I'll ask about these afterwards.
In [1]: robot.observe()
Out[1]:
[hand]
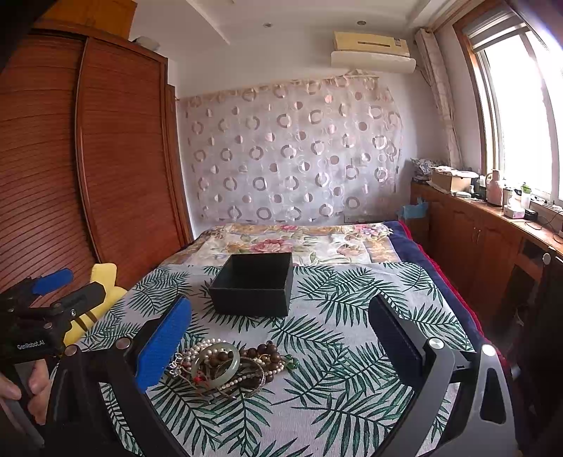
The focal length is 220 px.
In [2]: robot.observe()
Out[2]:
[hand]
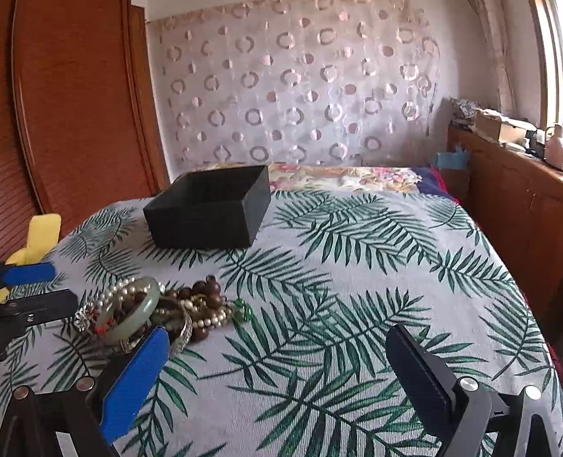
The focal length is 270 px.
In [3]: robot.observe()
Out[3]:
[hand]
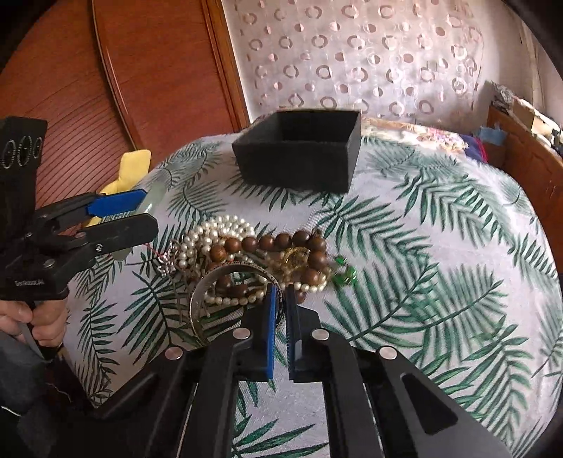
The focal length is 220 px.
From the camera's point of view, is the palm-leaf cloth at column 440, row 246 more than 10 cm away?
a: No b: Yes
b

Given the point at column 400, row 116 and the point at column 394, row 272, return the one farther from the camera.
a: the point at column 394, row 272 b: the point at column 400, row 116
b

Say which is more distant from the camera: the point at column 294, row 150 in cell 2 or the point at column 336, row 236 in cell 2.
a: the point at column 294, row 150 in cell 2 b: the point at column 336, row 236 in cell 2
a

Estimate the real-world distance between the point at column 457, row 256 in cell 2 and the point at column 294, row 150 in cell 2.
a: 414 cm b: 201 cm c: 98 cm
b

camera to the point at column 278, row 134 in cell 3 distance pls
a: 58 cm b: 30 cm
b

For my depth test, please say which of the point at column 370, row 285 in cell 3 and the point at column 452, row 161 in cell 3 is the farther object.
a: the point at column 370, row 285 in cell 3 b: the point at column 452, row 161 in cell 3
b

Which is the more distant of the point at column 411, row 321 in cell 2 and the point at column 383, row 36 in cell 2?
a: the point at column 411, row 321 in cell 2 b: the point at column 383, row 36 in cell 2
b

